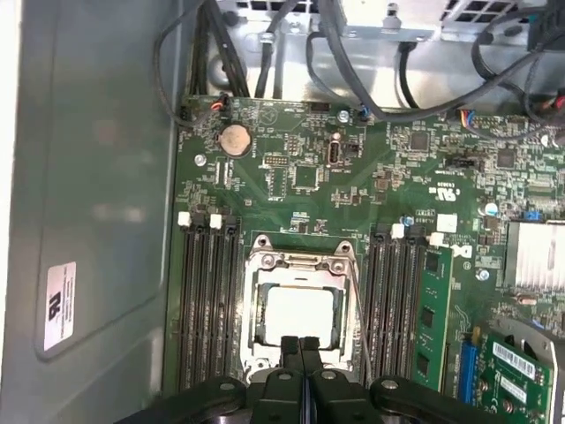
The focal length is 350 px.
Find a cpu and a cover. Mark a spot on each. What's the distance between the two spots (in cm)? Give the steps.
Cpu: at (299, 313), depth ~ 22.9 cm
Cover: at (297, 261), depth ~ 23.1 cm
Offset in the image plane ~ 3.3 cm
Depth offset = 23.1 - 22.9 = 0.2 cm
Straight-line distance = sqrt(offset in the image plane**2 + depth offset**2) = sqrt(3.3**2 + 0.2**2) = 3.3 cm
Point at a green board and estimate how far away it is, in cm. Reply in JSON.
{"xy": [300, 177], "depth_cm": 23.6}
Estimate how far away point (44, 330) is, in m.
0.12
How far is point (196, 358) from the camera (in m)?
0.24
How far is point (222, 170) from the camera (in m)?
0.24
